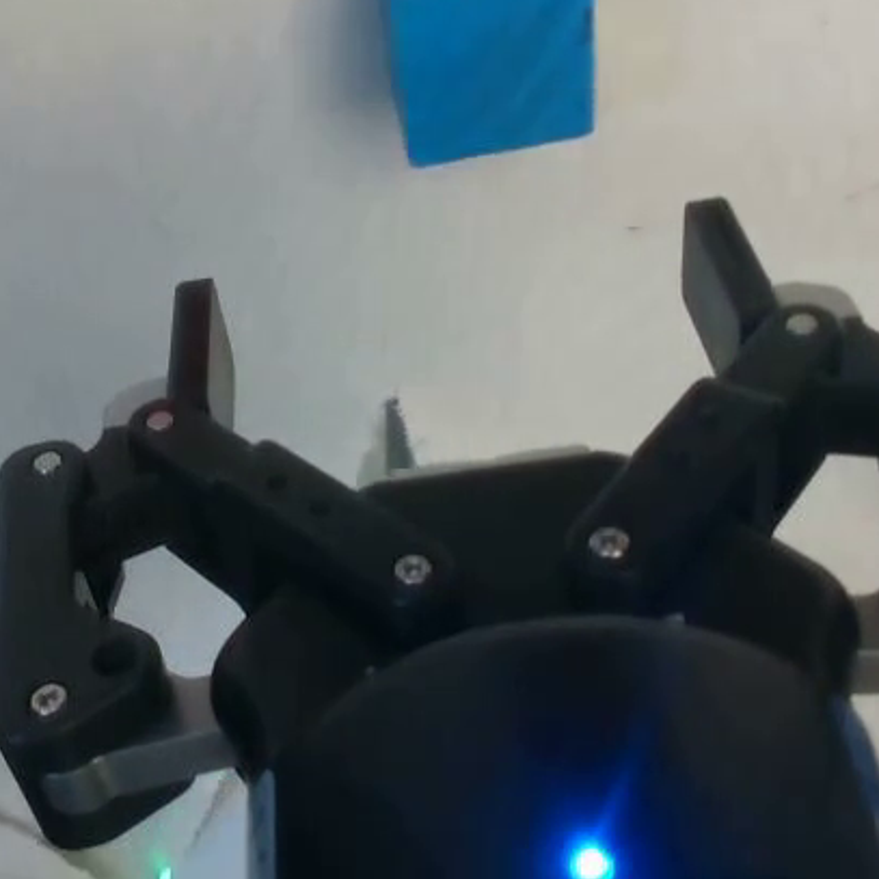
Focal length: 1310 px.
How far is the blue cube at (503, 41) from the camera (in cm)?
32.6
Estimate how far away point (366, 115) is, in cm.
39.3
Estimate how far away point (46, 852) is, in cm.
62.4
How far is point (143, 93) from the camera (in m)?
0.386
